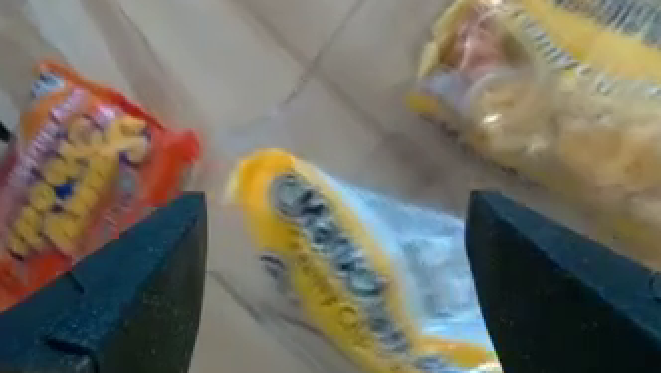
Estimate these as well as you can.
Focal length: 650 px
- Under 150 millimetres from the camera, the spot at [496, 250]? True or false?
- true
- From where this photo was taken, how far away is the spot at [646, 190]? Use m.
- 0.238 metres
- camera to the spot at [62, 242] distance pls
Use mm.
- 300 millimetres
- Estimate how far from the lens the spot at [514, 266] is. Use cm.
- 9.1 centimetres
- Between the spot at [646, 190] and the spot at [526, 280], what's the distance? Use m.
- 0.174 metres
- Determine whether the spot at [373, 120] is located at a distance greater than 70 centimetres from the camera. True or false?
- false
